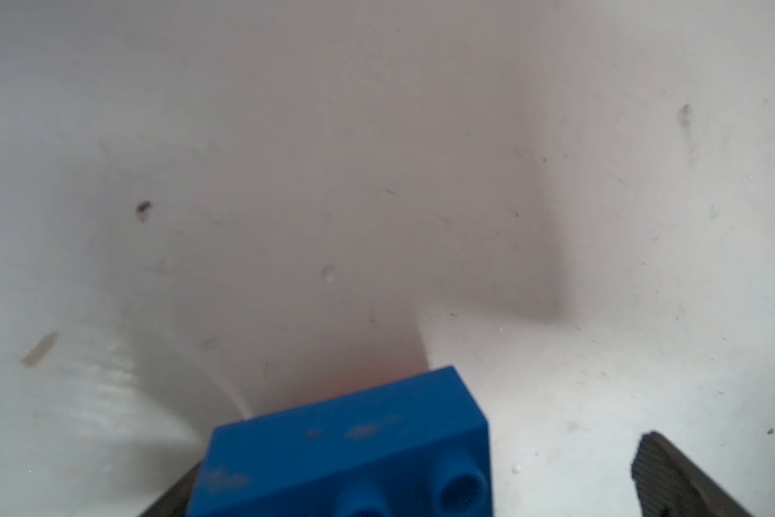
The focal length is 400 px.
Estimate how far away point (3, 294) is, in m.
0.075
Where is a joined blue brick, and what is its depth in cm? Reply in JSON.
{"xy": [393, 469], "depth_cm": 6.9}
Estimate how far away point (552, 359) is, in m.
0.121
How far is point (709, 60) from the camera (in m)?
0.115
